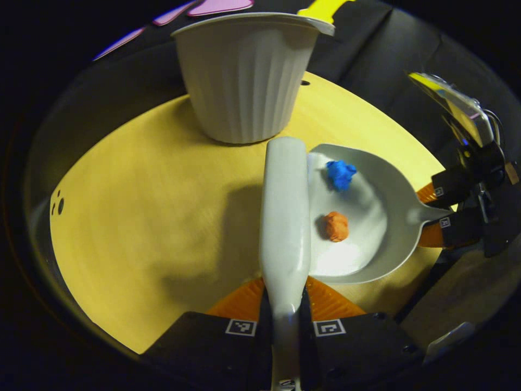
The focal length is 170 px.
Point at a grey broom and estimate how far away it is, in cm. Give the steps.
Location: (285, 218)
Edges: (260, 263), (309, 263)
Size in the image = 309 - 260 = 49 px
Real size ~ 3.1 cm
Depth = focal length * real size / size in the image = 170 * 3.1 / 49 = 10.8 cm
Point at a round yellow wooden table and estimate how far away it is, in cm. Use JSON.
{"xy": [152, 206], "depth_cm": 22.7}
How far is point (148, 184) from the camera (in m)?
0.240
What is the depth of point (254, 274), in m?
0.208
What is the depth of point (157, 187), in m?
0.241
